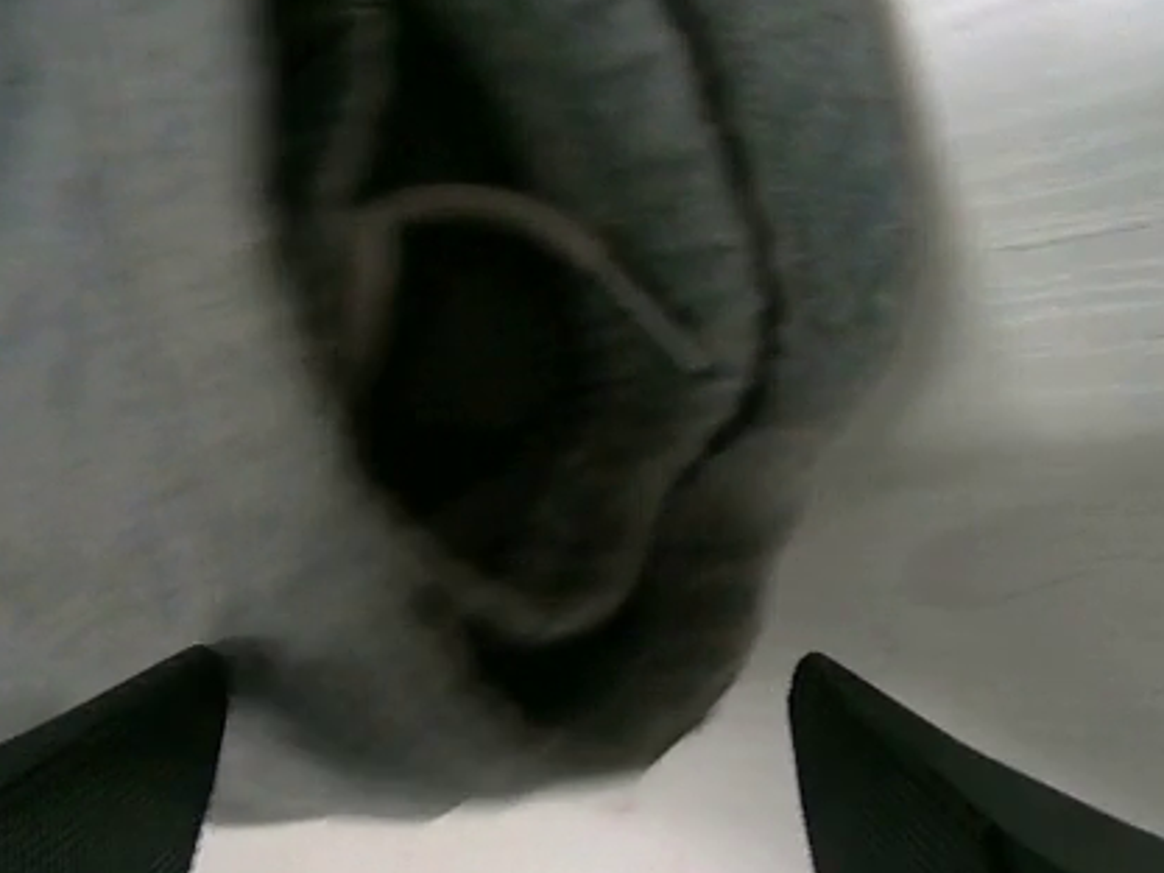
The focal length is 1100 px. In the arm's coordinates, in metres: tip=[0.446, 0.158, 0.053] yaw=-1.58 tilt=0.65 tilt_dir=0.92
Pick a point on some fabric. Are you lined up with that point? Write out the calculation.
Fabric: pixel (1, 324)
Going straight down, the gripper lands at: (599, 589)
Error right in the image ≈ -0.161 m
Error up in the image ≈ 0.011 m
Image right, in the arm's axes = (cos(yaw), sin(yaw)) = (cos(-1.58), sin(-1.58)) = (-0.009, -1.000)
Image up, in the arm's axes = (-sin(yaw), cos(yaw)) = (1.000, -0.009)
Move = error right × image right + error up × image up = -0.161 × (-0.009, -1.000) + 0.011 × (1.000, -0.009) = (0.012, 0.161) m
Goal = tip + move = (0.446, 0.158) + (0.012, 0.161) = (0.458, 0.319) m
Distance to move = √(0.012² + 0.161²) = 0.161 m
Lined up (within 0.02 m)? 0.161 ≥ 0.02, so no
